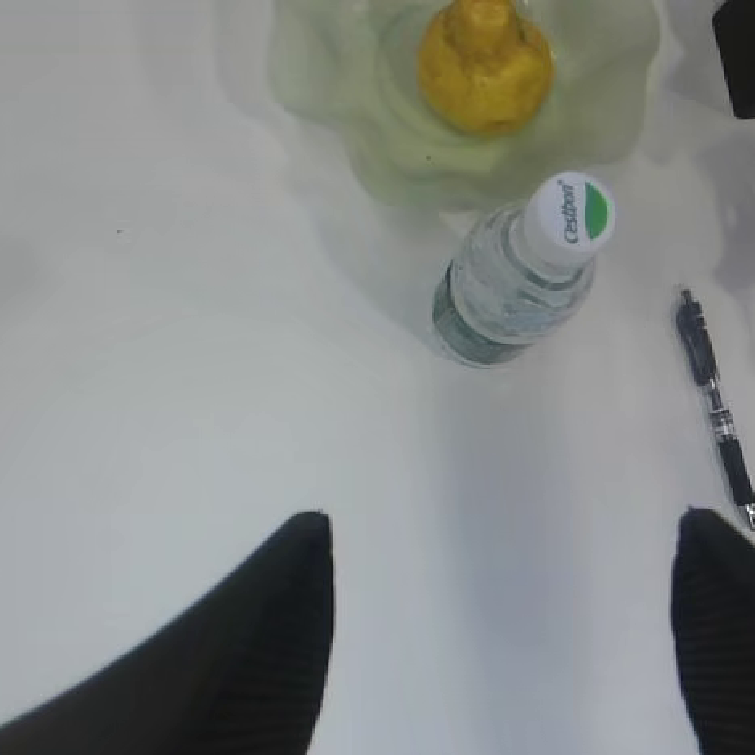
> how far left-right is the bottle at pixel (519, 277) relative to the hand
It's 0.7 cm to the right.
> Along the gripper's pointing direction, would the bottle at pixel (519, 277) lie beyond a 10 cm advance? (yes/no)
yes
